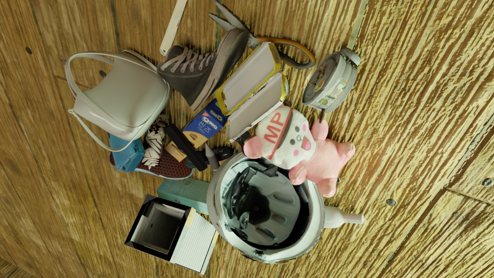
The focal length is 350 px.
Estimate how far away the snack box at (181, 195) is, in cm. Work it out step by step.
Edges: (156, 189), (207, 206)
Real span ≈ 15.0 cm
Span in pixels = √((207 - 156)² + (206 - 189)²) = 54 px
Depth = focal length · real span / span in pixels = 350 · 15.0 / 54 = 97.2 cm
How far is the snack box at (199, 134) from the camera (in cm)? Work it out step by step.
Edges: (173, 156), (220, 110)
Real span ≈ 15.9 cm
Span in pixels = √((220 - 173)² + (156 - 110)²) = 66 px
Depth = focal length · real span / span in pixels = 350 · 15.9 / 66 = 84.3 cm
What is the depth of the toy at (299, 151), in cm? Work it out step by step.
Edges: (245, 141), (334, 194)
Real span ≈ 20.7 cm
Span in pixels = √((334 - 245)² + (194 - 141)²) = 104 px
Depth = focal length · real span / span in pixels = 350 · 20.7 / 104 = 69.7 cm
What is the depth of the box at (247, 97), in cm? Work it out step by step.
Edges: (271, 42), (230, 141)
Real span ≈ 20.7 cm
Span in pixels = √((271 - 230)² + (141 - 42)²) = 107 px
Depth = focal length · real span / span in pixels = 350 · 20.7 / 107 = 67.7 cm
